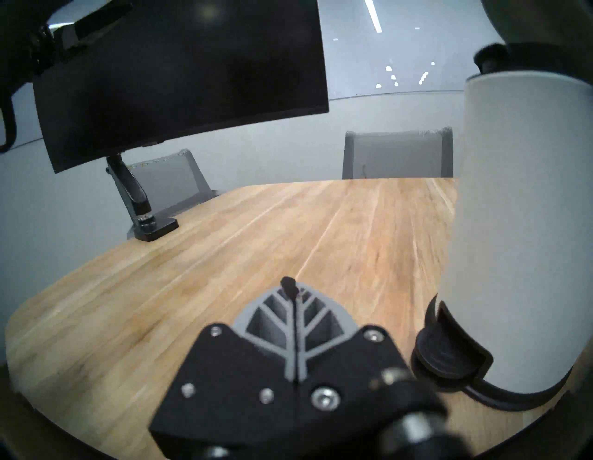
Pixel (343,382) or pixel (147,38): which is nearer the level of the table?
pixel (343,382)

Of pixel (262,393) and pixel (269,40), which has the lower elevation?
pixel (262,393)

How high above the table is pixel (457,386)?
approx. 0.00 m

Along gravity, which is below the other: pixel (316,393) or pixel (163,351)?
pixel (163,351)

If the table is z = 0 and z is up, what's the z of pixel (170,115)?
approx. 0.27 m

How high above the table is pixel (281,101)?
approx. 0.26 m

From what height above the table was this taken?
approx. 0.20 m

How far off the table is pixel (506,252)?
approx. 0.12 m

